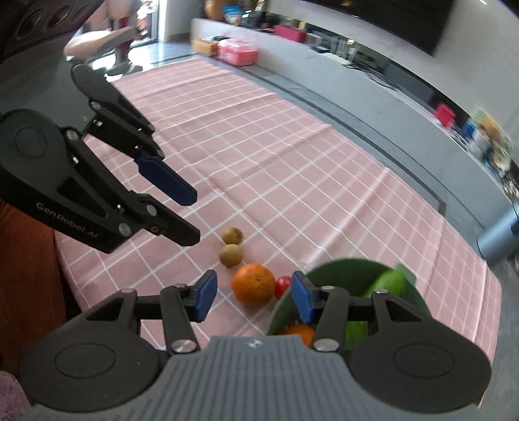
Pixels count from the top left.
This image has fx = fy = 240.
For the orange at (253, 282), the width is 0.044 m.
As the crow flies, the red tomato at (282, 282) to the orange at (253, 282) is 0.037 m.
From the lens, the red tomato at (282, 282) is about 0.258 m away.
